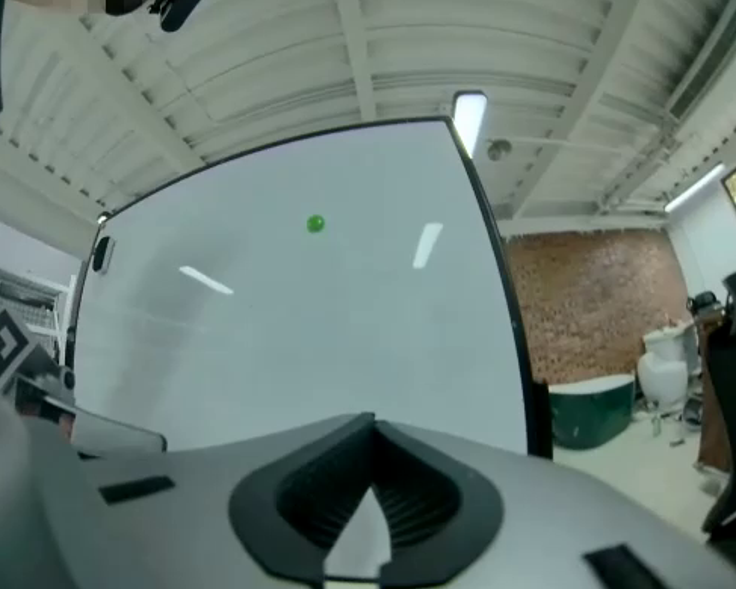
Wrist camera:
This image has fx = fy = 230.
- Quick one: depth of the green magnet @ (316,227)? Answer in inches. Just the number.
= 16
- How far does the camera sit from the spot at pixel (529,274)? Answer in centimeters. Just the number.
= 246
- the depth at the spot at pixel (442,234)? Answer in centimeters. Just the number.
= 37
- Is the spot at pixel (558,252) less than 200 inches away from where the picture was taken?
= Yes
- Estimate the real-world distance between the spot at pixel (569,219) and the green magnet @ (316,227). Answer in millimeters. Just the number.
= 3755
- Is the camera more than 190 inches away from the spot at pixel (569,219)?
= No
